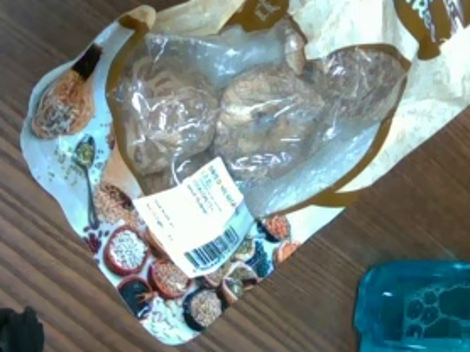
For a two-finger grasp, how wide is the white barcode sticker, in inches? 1.5
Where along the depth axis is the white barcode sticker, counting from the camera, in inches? 8.5
